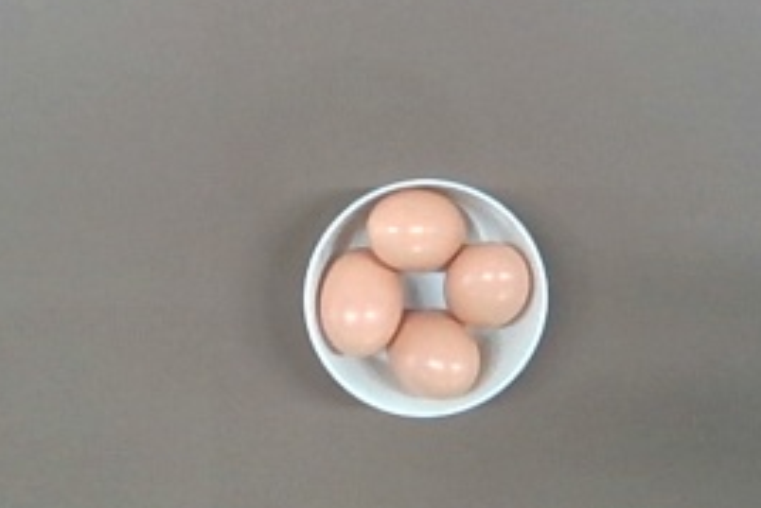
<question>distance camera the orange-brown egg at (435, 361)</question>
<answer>approximately 54.8cm</answer>
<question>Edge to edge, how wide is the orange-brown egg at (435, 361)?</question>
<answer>approximately 4.4cm</answer>
